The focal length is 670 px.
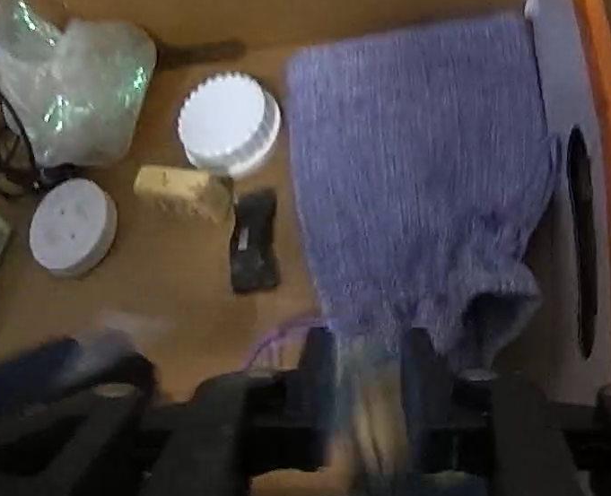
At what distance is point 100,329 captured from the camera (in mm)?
250

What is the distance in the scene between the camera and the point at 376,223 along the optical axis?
0.216 metres

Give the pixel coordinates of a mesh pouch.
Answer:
[375,424]

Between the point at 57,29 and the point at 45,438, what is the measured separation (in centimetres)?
21.1

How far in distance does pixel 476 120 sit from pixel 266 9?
0.095 m

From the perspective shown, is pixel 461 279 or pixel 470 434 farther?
pixel 461 279

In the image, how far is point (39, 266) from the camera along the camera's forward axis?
271mm

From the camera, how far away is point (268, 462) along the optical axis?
9.3 centimetres

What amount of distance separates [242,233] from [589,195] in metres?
0.123

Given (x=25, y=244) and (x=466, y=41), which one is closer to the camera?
(x=466, y=41)

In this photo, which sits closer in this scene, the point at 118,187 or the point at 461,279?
the point at 461,279

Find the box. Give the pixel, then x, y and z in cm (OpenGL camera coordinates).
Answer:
[589,7], at (7.7, 6.5, -16.1)

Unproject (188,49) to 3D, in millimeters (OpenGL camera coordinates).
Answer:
(-51, 83, -273)

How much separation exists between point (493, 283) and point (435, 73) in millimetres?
98

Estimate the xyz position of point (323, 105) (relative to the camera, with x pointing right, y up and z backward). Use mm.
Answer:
(6, 53, -247)

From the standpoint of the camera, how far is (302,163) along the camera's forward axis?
241 mm

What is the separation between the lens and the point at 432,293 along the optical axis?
0.195 m

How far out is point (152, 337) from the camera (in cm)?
24.2

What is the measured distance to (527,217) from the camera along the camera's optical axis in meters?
0.193
